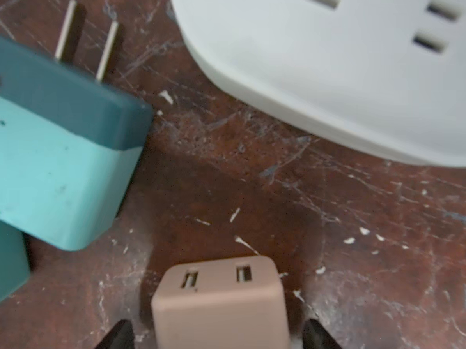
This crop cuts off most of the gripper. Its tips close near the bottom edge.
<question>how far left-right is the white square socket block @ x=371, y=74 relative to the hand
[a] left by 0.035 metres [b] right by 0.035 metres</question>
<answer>[b]</answer>
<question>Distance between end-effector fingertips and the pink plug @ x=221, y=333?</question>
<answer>0.021 metres.</answer>
